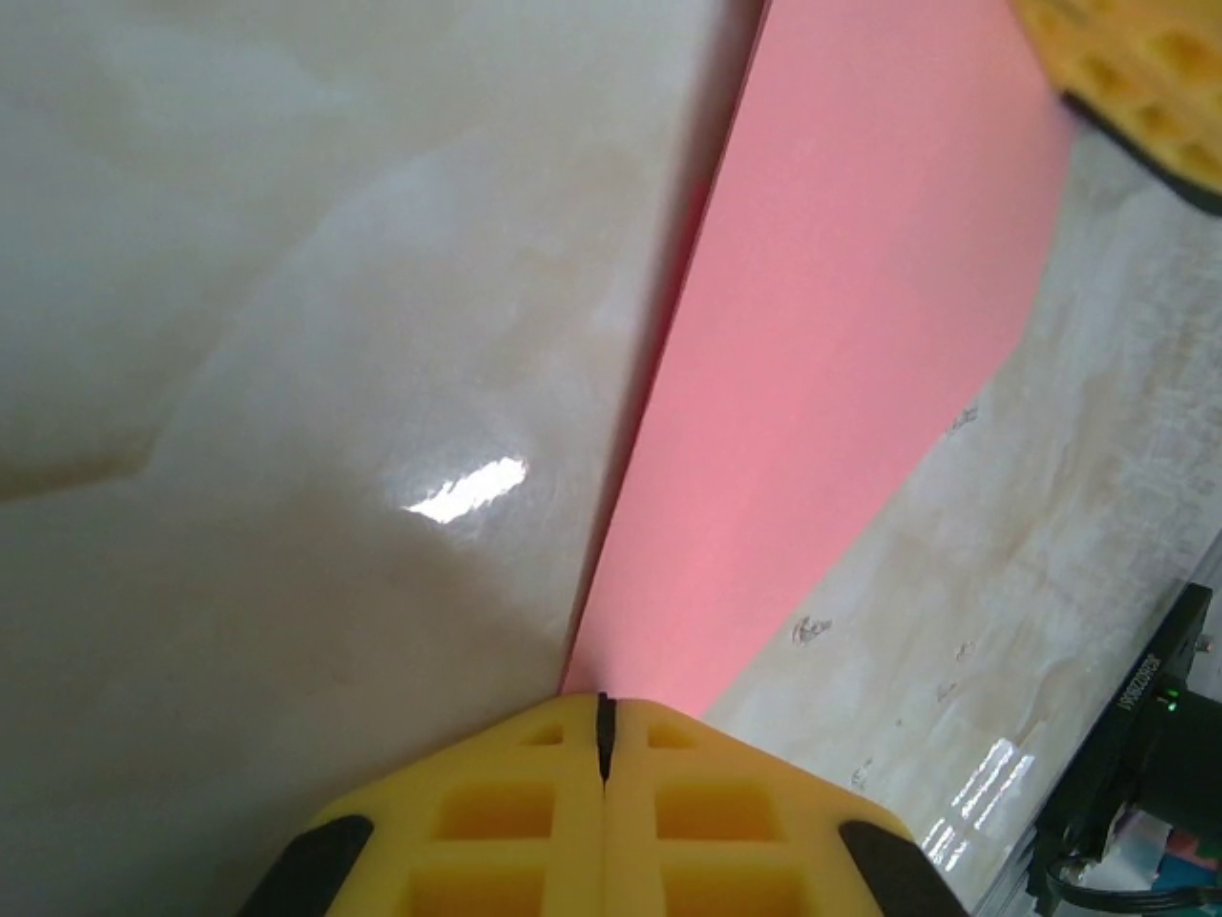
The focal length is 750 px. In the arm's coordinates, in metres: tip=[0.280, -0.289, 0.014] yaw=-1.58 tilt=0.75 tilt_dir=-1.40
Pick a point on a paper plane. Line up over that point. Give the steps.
Paper plane: pixel (839, 383)
Where the gripper would land: (588, 727)
Offset right in the image ≈ 0.048 m
Offset up in the image ≈ 0.038 m
Image right, in the arm's axes = (cos(yaw), sin(yaw)) = (cos(-1.58), sin(-1.58)) = (-0.009, -1.000)
Image up, in the arm's axes = (-sin(yaw), cos(yaw)) = (1.000, -0.009)
Move = offset right × image right + offset up × image up = 0.048 × (-0.009, -1.000) + 0.038 × (1.000, -0.009) = (0.038, -0.048) m
Goal = tip + move = (0.280, -0.289) + (0.038, -0.048) = (0.318, -0.337) m
Length of the move = √(0.038² + (-0.048)²) = 0.061 m
Lined up to begin with (within 0.02 m)? 0.061 ≥ 0.02, so no
